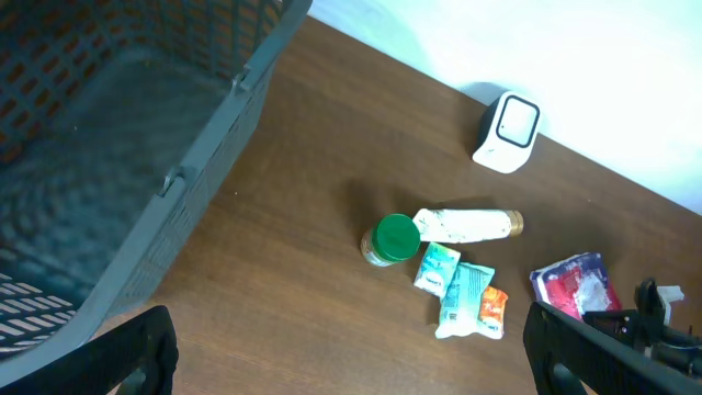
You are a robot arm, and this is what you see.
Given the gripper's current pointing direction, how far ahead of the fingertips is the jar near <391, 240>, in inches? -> 13.9 in
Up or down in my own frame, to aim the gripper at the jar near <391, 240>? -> down
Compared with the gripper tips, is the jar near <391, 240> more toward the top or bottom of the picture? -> top
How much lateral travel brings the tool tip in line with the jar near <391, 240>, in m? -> right 0.053 m
